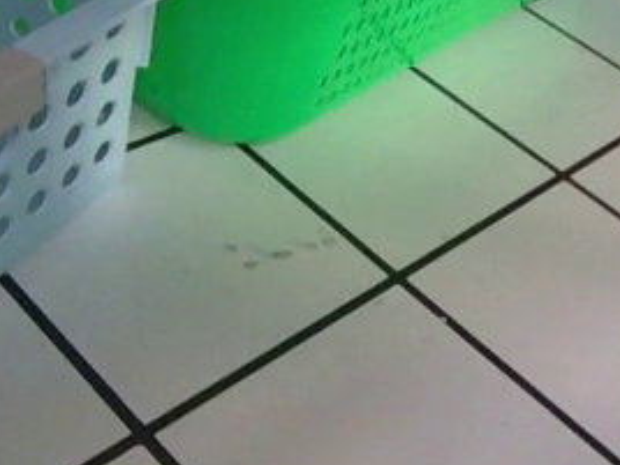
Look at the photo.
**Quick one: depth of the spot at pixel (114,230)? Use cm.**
30 centimetres.

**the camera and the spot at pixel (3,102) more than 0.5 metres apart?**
No.

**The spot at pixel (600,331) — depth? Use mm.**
299 millimetres.

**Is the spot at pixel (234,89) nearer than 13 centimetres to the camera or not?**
No.

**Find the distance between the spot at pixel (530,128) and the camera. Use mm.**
382 millimetres.

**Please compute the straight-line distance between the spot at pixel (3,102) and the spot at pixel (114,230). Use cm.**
9 centimetres.

